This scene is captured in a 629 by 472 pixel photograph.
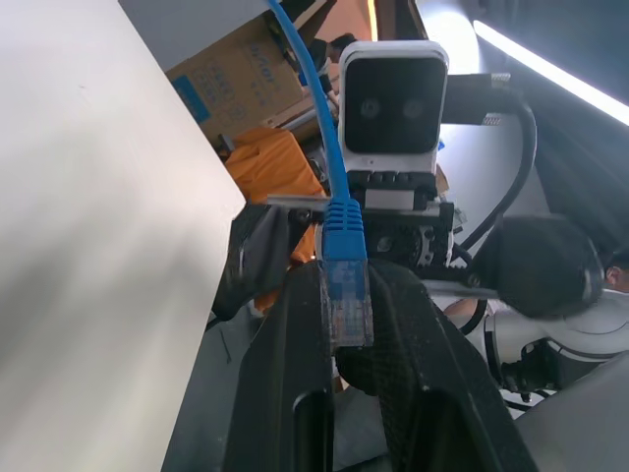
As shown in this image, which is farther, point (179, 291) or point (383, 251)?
point (179, 291)

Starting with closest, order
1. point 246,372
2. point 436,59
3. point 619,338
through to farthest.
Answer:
1. point 246,372
2. point 436,59
3. point 619,338

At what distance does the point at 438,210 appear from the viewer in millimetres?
172

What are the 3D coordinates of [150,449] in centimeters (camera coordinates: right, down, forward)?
(-10.9, 14.2, 25.6)

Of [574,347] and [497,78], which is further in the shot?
[574,347]

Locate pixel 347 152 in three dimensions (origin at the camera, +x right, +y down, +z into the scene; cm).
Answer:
(1.5, -3.9, 17.9)

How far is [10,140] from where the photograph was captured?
278 mm

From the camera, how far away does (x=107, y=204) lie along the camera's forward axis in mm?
349

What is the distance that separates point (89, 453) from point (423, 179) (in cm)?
23.6

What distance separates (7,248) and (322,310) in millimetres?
244

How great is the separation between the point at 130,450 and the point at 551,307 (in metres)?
0.252

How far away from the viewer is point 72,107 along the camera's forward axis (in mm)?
373

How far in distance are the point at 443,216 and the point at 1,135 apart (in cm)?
30.4

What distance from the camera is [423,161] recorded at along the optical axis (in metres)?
0.171

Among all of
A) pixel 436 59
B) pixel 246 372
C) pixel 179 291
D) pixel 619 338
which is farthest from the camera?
pixel 179 291

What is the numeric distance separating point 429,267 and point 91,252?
0.845ft

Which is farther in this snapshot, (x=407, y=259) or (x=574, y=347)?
(x=574, y=347)

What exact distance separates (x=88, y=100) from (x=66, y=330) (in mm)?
276

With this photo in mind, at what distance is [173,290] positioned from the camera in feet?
1.234

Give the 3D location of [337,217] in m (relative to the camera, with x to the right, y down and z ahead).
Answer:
(0.006, -0.005, 0.106)

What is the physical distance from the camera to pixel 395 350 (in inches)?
2.64

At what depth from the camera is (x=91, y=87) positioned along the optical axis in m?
0.430

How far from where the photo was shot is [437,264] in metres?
0.171
